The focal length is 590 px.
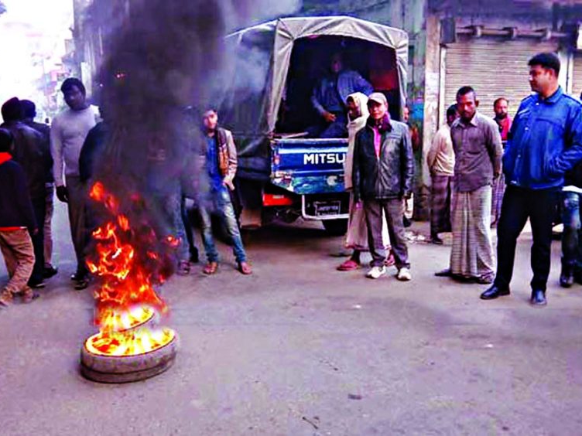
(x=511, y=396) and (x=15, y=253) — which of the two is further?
(x=15, y=253)

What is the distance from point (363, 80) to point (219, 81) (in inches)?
84.6

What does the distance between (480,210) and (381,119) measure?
4.13 feet

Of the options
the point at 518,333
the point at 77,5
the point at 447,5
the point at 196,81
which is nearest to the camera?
the point at 518,333

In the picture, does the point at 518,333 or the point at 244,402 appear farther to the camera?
the point at 518,333

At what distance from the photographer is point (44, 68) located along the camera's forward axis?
36557mm

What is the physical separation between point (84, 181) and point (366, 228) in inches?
112

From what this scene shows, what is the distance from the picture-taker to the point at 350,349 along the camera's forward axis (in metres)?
3.96

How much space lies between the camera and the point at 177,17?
4.62 meters

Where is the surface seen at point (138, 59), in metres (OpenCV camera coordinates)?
(-1.22, -1.27, 4.70)

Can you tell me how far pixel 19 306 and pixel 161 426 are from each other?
256 cm

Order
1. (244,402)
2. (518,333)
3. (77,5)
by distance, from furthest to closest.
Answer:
(77,5) → (518,333) → (244,402)

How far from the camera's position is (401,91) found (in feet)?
24.9

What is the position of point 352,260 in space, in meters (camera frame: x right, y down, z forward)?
(0.65, 0.45, 6.24)

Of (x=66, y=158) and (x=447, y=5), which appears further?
(x=447, y=5)

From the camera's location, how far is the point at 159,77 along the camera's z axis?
4.78 metres

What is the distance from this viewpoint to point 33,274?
5.43m

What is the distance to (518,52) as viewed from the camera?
973 centimetres

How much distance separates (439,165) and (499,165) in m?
1.82

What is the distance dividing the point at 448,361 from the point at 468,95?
2.66 metres

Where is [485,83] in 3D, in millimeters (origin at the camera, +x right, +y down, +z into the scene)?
(3178, -2207, 9670)

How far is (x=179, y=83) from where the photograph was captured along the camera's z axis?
196 inches

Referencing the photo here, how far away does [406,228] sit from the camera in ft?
27.7
